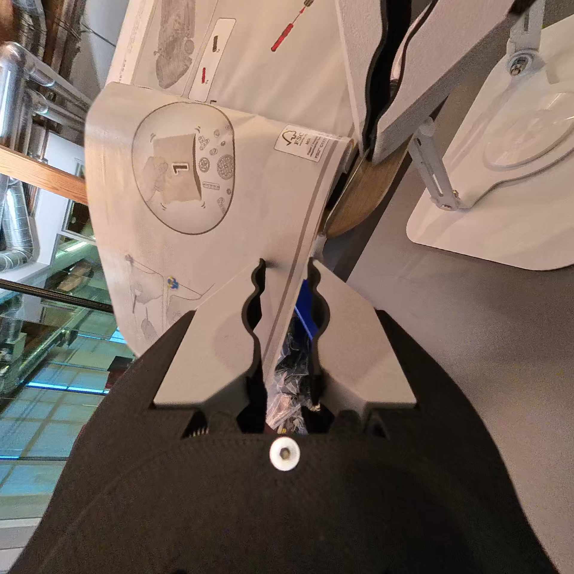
- distance from camera to point [27, 222] (centimeters): 271.6
- estimated 3D distance, point [7, 261] to point [410, 267] (centimeters): 384.0
- nearer to lens (point [568, 79] / point [193, 547]): point [193, 547]
